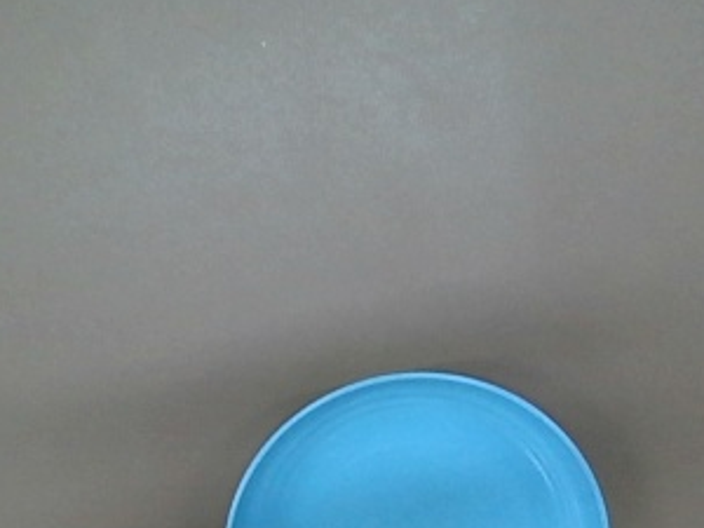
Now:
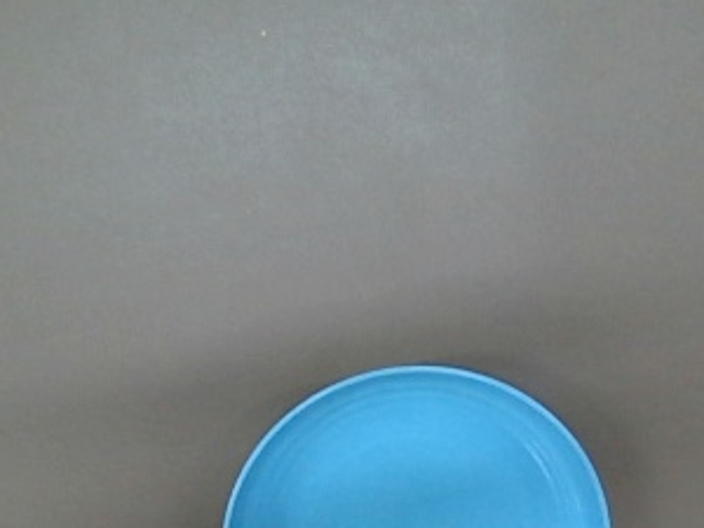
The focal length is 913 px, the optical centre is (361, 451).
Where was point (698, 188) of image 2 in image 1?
[695, 195]
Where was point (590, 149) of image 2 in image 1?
[588, 156]
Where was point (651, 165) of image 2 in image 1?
[648, 172]
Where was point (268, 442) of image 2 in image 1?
[270, 448]
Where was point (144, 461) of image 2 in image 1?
[146, 467]
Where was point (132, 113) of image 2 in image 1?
[134, 123]
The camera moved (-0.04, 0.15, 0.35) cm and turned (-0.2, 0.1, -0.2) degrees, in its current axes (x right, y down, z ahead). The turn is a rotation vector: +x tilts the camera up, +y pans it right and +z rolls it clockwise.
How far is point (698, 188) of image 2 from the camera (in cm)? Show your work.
Same point in image 1: (695, 195)
Lens distortion: small
Without the rotation = (695, 195) rotated by (0.2, -0.1, 0.2) degrees = (694, 193)
Disparity in y = 193 - 188 = 5 px, too small to triangulate
Estimated depth: about 44.5 cm
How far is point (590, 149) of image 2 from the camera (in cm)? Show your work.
Same point in image 1: (588, 156)
Lens distortion: small
Without the rotation = (588, 156) rotated by (0.2, -0.1, 0.2) degrees = (588, 153)
Disparity in y = 153 - 149 = 4 px, too small to triangulate
Estimated depth: about 43.9 cm
